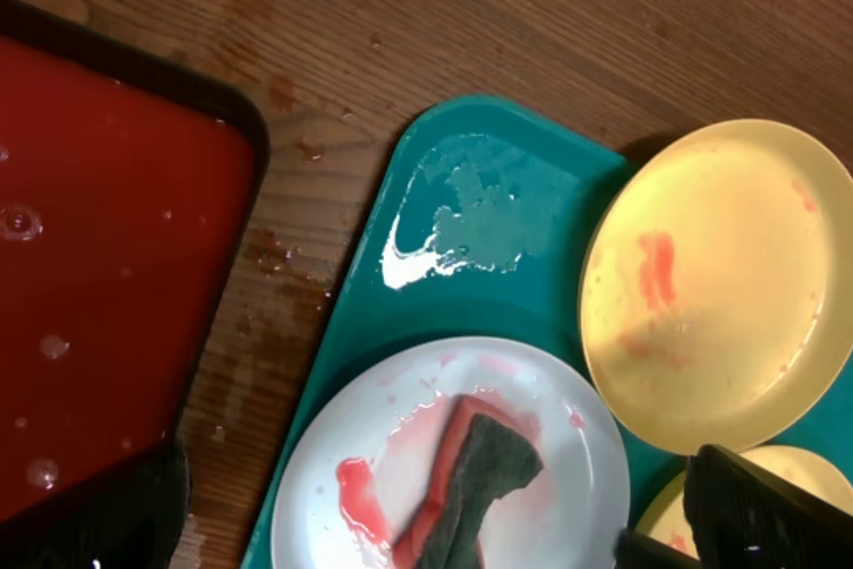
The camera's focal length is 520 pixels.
* **light blue plate pixel:** 390,427
* **dark sponge in frame:** yes
